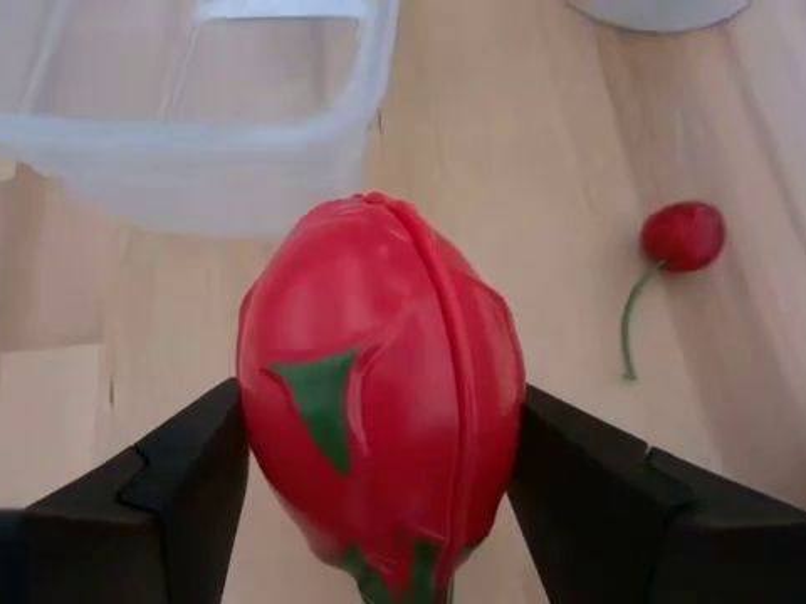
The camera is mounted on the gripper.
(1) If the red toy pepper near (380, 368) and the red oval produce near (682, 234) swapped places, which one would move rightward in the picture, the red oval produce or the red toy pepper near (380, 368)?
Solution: the red toy pepper
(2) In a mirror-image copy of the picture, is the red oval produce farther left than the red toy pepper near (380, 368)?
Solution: yes
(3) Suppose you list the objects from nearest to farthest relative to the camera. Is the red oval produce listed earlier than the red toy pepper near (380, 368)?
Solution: no
